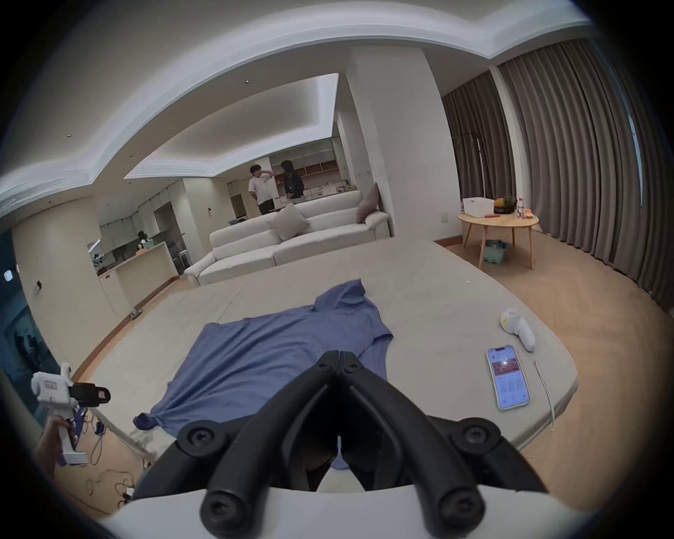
Input: is the point at (419, 227) nearer to camera compared to the point at (464, 168)
Write 1 for yes and 0 for no.
Output: 1
Input: is the point at (449, 372) nearer to camera compared to the point at (363, 128)
Write 1 for yes and 0 for no.
Output: 1
Input: is the point at (488, 147) nearer to camera compared to the point at (350, 129)
Write 1 for yes and 0 for no.
Output: 1
